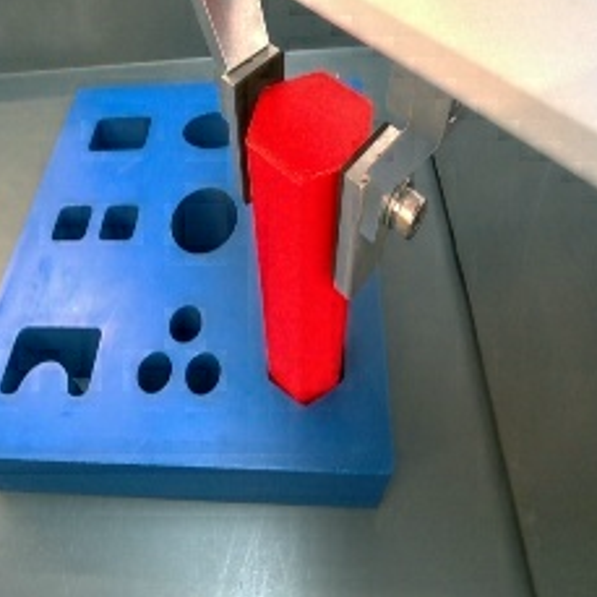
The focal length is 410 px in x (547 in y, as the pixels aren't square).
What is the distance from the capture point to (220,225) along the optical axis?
0.286m

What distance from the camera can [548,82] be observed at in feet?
0.213

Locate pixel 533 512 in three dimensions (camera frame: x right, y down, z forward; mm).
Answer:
(121, 83, 211)

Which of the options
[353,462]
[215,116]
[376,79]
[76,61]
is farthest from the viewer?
[76,61]

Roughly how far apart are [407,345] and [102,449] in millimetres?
186

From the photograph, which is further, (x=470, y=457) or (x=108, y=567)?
(x=470, y=457)

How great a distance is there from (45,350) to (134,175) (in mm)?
102

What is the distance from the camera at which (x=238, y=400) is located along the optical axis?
201 mm

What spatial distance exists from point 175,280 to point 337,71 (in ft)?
0.840

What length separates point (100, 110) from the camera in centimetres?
30.7

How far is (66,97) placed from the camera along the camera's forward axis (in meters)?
0.401

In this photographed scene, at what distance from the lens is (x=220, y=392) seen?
0.204m

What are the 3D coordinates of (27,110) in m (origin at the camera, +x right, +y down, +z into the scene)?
(-0.270, -0.141, 0.393)

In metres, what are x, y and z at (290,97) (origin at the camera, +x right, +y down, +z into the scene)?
(-0.002, -0.045, 0.123)

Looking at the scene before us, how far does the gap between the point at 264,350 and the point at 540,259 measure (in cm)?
16.5

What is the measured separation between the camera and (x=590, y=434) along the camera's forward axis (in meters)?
0.199

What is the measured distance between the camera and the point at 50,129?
0.380 m

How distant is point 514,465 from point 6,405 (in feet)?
0.892

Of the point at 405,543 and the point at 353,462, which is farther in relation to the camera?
the point at 405,543

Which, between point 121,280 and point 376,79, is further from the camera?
point 376,79

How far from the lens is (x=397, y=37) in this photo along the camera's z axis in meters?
0.078

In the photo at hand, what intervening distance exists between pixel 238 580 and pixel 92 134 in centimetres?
25.1

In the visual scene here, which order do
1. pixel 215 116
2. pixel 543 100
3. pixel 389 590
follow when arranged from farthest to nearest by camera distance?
pixel 215 116, pixel 389 590, pixel 543 100
